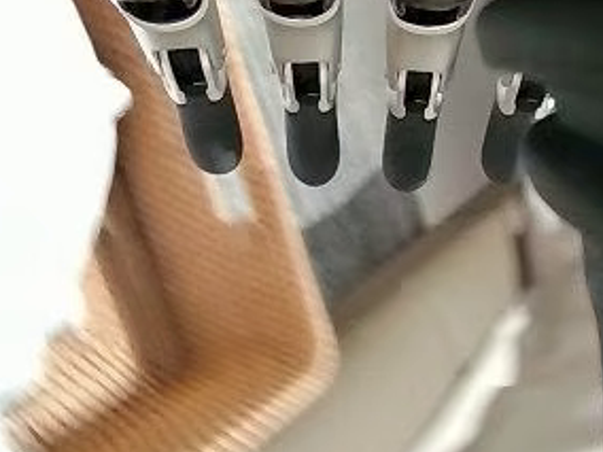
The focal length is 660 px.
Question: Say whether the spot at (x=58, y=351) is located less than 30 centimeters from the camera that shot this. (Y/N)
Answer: N

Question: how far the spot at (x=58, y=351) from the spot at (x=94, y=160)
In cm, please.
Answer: approx. 11 centimeters

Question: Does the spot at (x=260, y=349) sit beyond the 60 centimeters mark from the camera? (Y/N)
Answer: N

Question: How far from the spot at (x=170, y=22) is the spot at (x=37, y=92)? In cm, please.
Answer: approx. 20 centimeters

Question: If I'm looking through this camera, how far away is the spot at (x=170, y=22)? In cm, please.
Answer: approx. 14 centimeters

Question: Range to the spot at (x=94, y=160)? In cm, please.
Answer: approx. 33 centimeters

